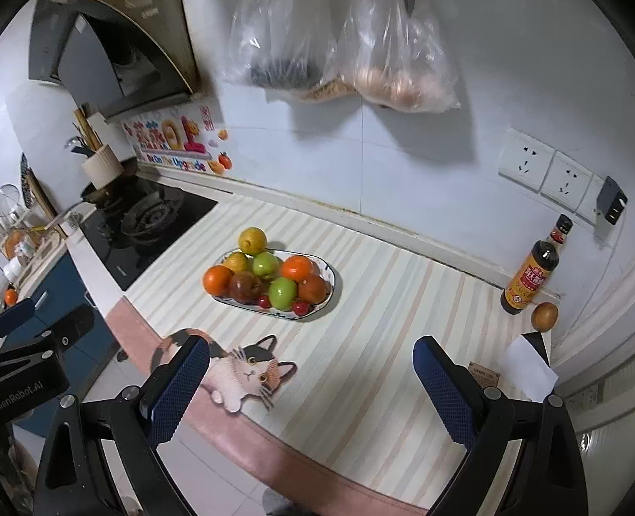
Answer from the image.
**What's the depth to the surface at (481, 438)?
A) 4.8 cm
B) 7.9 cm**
A) 4.8 cm

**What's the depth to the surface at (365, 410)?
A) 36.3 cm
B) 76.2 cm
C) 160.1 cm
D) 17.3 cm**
A) 36.3 cm

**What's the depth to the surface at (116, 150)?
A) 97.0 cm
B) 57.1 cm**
A) 97.0 cm

